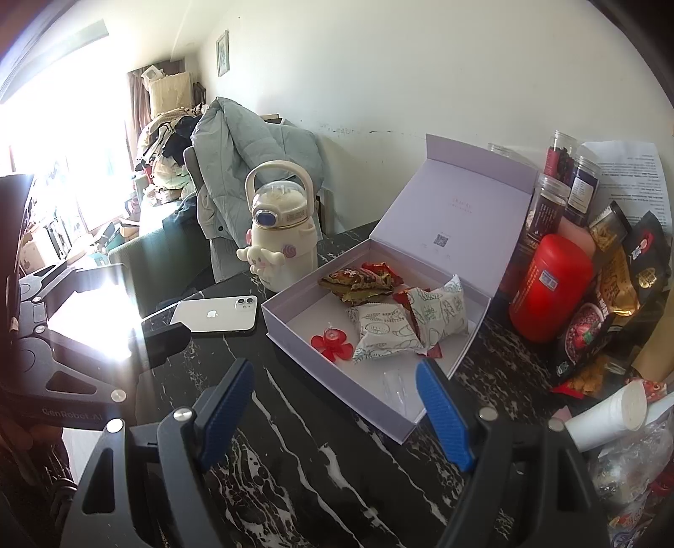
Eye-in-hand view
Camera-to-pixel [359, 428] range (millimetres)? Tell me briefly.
Roughly 254 millimetres from the viewpoint.
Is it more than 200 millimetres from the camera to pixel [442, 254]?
yes
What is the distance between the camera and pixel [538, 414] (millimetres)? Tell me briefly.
236 millimetres from the camera.
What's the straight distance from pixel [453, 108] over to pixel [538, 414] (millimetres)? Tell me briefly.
Straight line: 644 millimetres.
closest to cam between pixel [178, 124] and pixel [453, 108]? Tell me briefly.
pixel [453, 108]
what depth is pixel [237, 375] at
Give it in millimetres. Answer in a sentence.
The depth is 100 millimetres.
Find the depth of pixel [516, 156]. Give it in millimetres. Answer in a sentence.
Pixel [516, 156] sits about 387 millimetres away.
